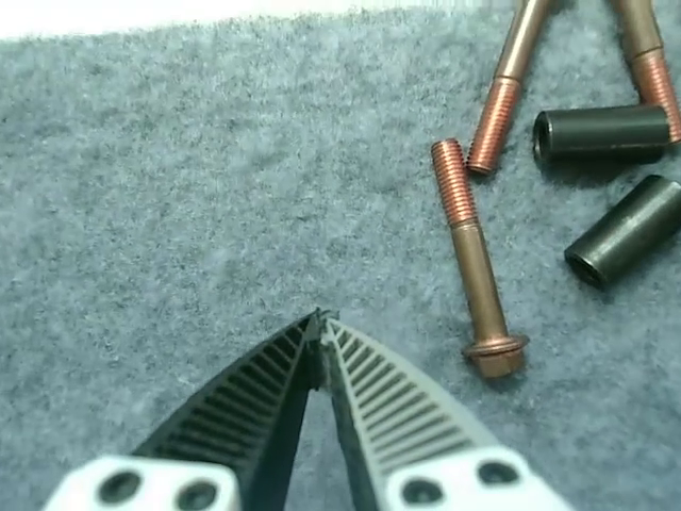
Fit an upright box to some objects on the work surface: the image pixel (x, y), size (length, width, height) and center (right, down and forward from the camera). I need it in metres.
- copper flange bolt: [496, 352]; [0.074, 0.016, 0.016]; [0.042, -0.001, 0.150] m

